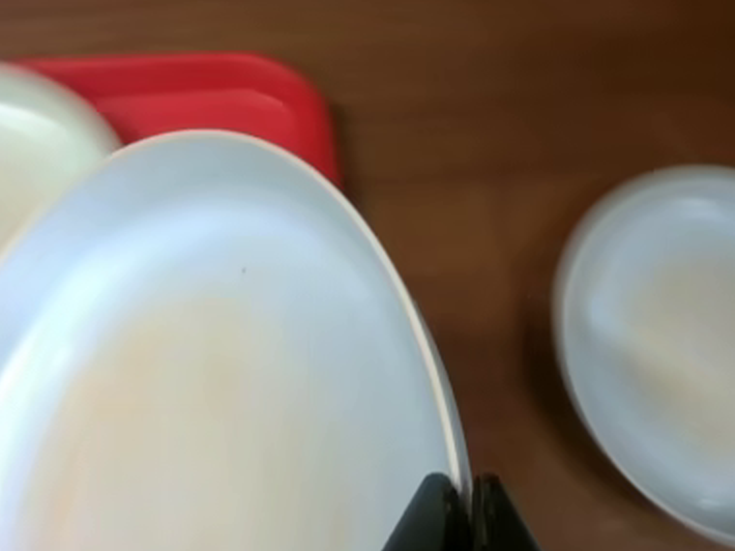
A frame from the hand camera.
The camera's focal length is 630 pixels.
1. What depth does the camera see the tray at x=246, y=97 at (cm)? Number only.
34.2
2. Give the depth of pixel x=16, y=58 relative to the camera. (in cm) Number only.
35.5
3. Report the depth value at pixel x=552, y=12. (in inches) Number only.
14.8
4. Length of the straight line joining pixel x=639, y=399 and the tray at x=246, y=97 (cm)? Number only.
25.0
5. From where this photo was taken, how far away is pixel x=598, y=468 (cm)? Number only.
26.6
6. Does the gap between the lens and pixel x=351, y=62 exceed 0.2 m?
Yes.
